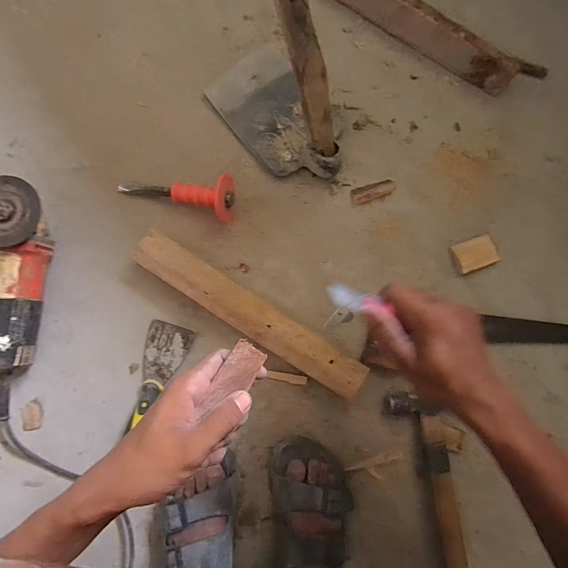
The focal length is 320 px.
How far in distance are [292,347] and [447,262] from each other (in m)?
0.315

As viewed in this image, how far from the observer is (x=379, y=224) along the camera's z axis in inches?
22.56

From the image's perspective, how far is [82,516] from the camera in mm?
212

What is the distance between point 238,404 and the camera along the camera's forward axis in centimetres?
25.2

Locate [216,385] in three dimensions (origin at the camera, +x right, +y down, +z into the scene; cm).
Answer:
(-5.5, 8.3, 26.2)

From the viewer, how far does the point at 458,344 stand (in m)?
0.272

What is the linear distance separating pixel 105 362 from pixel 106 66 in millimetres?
517

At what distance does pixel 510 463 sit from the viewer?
0.907 feet

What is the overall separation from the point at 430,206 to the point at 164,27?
599 millimetres

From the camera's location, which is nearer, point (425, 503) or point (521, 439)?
point (521, 439)

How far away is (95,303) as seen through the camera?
0.521 m

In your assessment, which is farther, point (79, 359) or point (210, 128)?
point (210, 128)

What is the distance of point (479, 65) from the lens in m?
0.580

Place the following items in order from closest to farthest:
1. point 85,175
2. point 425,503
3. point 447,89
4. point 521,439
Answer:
point 521,439 < point 425,503 < point 85,175 < point 447,89

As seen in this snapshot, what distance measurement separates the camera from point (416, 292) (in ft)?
0.953

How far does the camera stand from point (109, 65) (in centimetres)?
57.0

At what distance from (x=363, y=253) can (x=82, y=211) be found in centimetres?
47.9

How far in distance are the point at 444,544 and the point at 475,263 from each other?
1.429 ft

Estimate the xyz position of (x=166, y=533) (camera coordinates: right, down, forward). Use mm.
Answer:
(-161, 341, 437)

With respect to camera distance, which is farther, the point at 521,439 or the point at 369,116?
the point at 369,116

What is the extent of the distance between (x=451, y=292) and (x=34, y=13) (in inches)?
34.95

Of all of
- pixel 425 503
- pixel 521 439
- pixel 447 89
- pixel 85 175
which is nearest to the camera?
pixel 521 439

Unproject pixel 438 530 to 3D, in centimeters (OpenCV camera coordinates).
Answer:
(22.9, 36.6, 47.4)
